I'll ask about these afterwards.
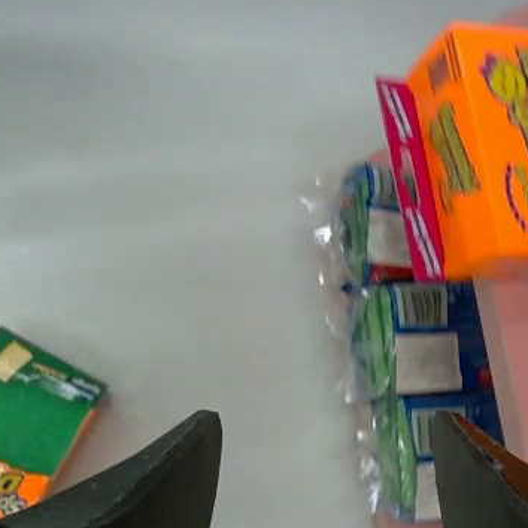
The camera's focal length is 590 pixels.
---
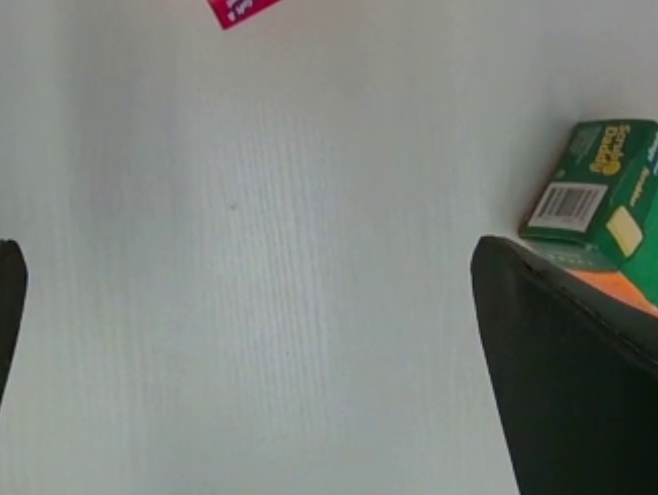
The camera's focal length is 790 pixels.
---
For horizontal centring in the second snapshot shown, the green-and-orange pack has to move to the left.
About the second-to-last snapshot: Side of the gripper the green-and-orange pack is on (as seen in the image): left
